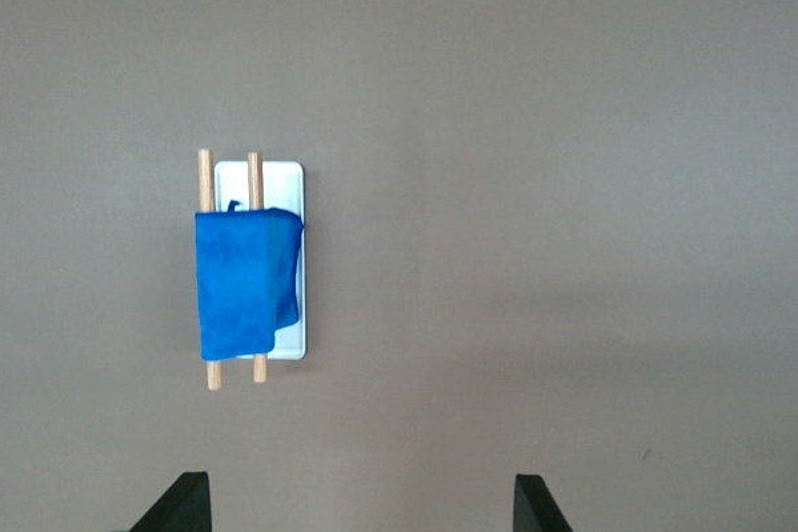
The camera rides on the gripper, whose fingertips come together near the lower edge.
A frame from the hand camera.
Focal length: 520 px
lateral delta fingertips to the bright blue towel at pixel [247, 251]
In mm, please. A rough figure will do. Write numbers in words.

Left: one hundred forty millimetres.

Project the fingertip-to-bright blue towel vector onto the approach axis: how long is it (mm)? A rough figure will do. Write numbers in words.

Three hundred sixty-seven millimetres.

Teleop check: in the wrist view, should I jog up or down to line up with the bright blue towel, and how far (mm)? A rough figure will do. Write numbers in words.

Up: ninety-one millimetres.

